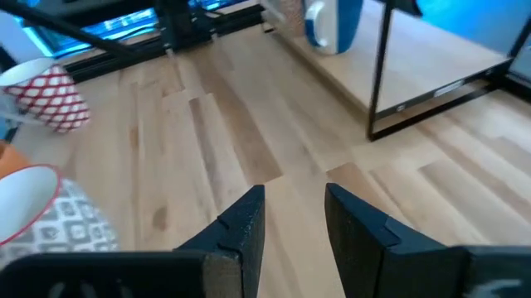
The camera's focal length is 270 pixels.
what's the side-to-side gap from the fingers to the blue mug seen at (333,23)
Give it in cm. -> About 7.3 cm to the right, I think.
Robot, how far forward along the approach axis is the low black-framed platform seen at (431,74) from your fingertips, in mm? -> Around 249 mm forward.
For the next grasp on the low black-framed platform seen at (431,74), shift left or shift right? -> Should be right.
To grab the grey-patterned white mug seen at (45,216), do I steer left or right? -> Easy: left.
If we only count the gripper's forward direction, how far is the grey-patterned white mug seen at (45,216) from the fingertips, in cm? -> 8.0 cm in the pointing direction.
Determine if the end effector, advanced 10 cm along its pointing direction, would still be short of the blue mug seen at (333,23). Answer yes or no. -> yes
